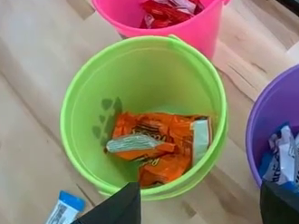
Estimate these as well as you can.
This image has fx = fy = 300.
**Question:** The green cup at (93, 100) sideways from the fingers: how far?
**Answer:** Left: 9.9 cm

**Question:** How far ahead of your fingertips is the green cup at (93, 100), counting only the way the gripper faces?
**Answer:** 20.2 cm

